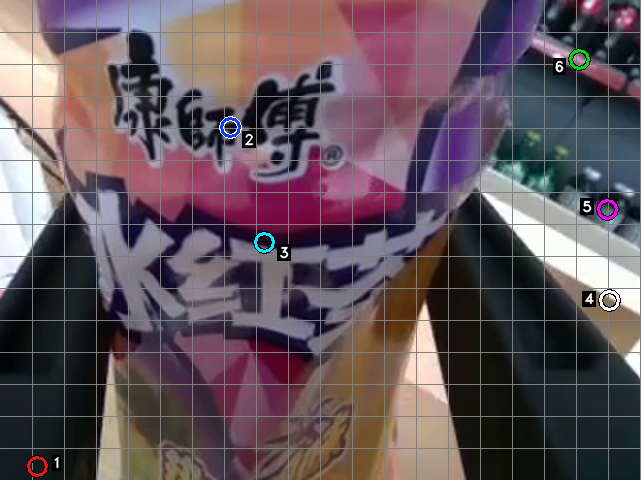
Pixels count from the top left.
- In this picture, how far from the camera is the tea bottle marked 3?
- 69 millimetres
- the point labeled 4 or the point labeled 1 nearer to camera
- The point labeled 1
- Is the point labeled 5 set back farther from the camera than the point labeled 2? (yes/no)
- Yes
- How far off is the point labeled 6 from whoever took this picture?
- 1821 millimetres
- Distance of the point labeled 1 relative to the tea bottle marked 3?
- 33 millimetres
